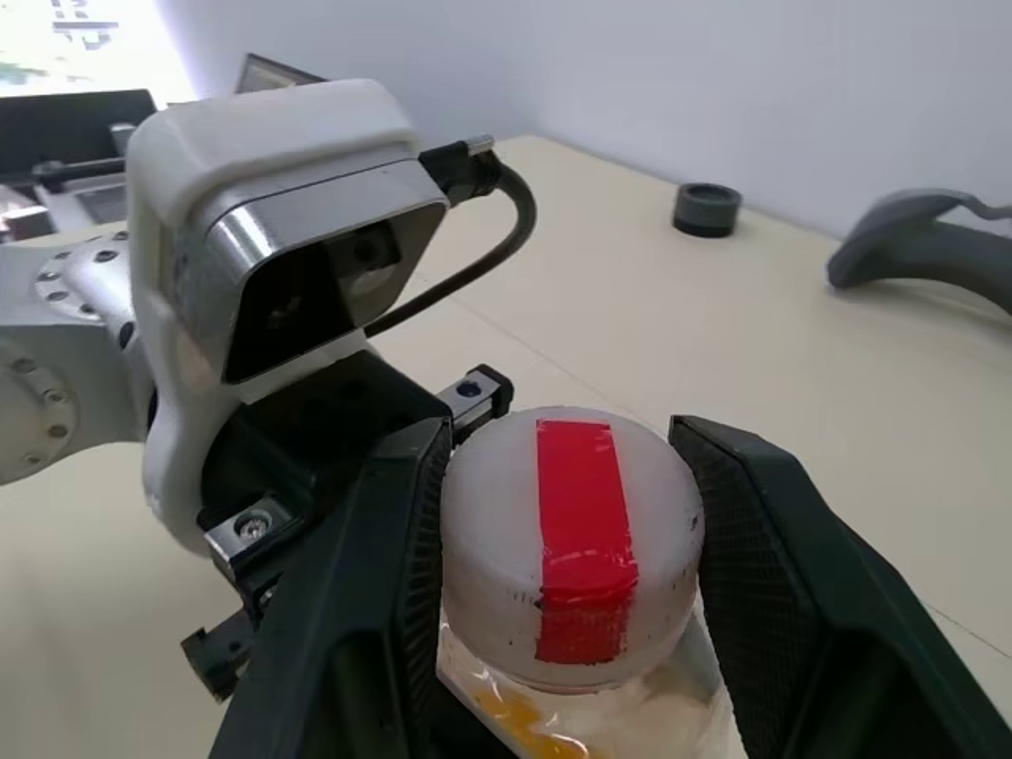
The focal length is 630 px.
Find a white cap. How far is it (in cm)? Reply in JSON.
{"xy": [571, 536], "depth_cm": 7.9}
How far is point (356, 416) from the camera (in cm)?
13.7
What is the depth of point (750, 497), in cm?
7.2
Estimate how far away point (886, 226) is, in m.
0.465
